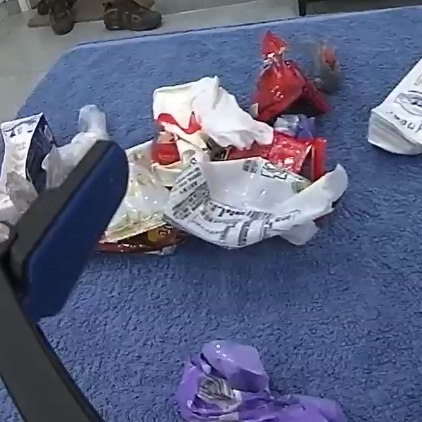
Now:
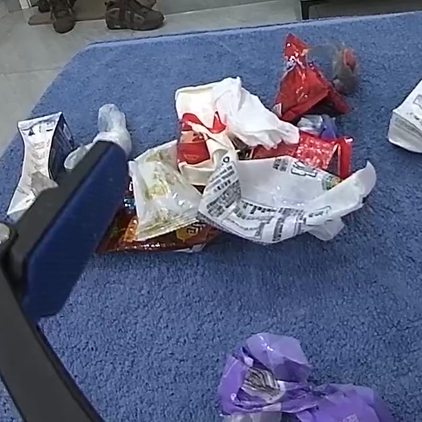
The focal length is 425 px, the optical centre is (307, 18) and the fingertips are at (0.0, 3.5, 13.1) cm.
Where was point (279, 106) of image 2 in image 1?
[255, 106]
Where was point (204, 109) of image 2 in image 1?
[180, 109]
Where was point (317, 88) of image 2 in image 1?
[293, 86]
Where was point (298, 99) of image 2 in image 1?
[273, 99]
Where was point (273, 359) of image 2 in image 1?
[228, 368]
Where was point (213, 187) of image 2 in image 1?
[179, 189]
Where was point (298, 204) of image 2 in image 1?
[267, 207]
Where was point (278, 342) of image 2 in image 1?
[234, 351]
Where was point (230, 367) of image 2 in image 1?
[187, 374]
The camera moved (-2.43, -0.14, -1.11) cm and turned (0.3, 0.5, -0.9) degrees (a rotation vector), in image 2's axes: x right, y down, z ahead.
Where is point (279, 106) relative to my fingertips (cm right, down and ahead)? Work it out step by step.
Same point in image 1: (255, 106)
Lens distortion: small
Without the rotation = (255, 106) rotated by (-0.3, -0.5, 0.9) degrees = (250, 108)
Shift in x = 250 − 279 = -29 px
Pixels from centre = 250 − 307 = -57 px
Depth = (focal length × move right − pixels from centre × move ahead) ÷ shift = (425 × (-2.43) − (-57) × (-1.11)) ÷ (-29) = (-1032.75 − 63.27) ÷ (-29) = -1096.02 ÷ (-29) = 37.8 cm
Right of the camera ≈ -2.5 cm
Down from the camera ≈ 8.0 cm
Offset = (right, down, depth) − fingertips = (-2.5, 8.0, 37.8) − (0.0, 3.5, 13.1) = (-2.5, 4.5, 24.7) cm
Would closing now pinch that exact spot? no
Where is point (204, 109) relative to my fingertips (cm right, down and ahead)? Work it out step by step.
Same point in image 1: (180, 109)
Lens distortion: too large to triangulate
Depth by eye ≈ 37.7 cm
Right of the camera ≈ -9.4 cm
Down from the camera ≈ 8.4 cm
Offset = (right, down, depth) − fingertips = (-9.4, 8.4, 37.7) − (0.0, 3.5, 13.1) = (-9.4, 4.9, 24.6) cm
Would closing now pinch that exact spot? no
